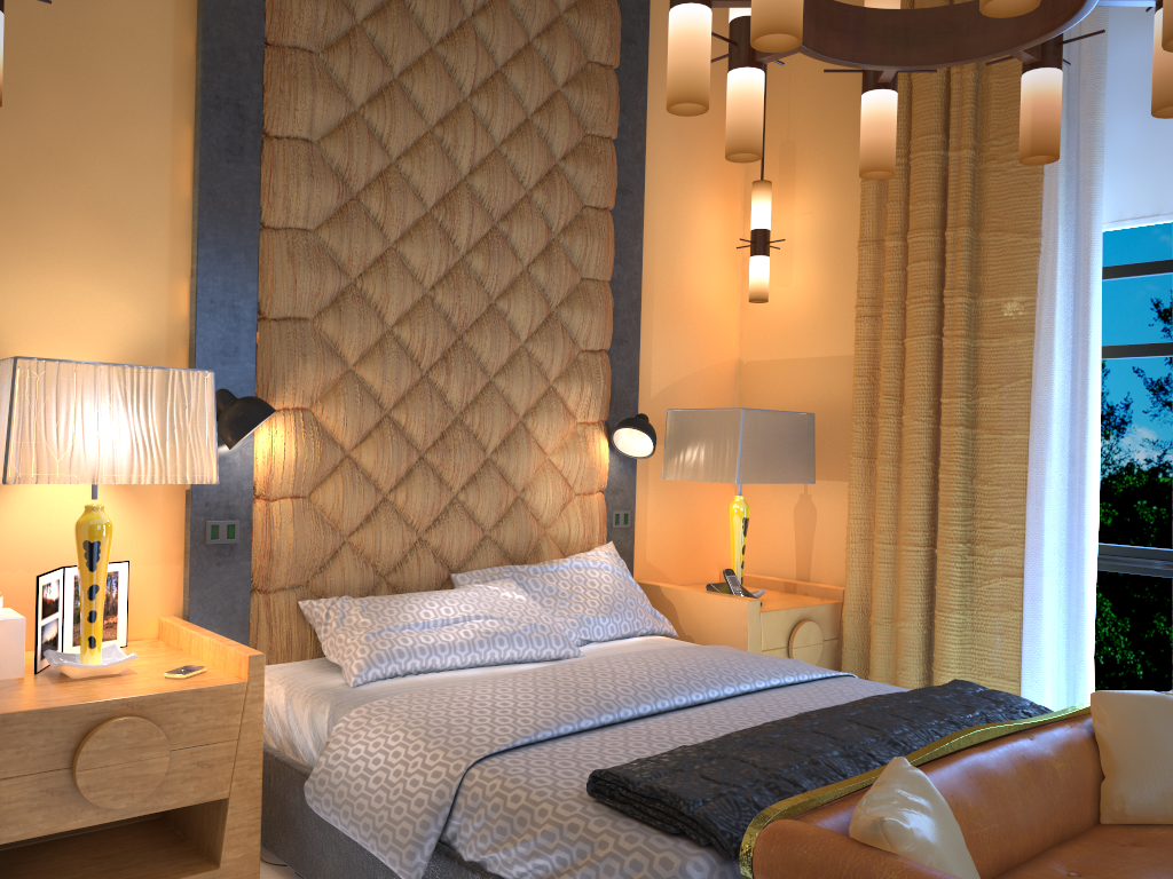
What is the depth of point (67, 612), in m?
2.77
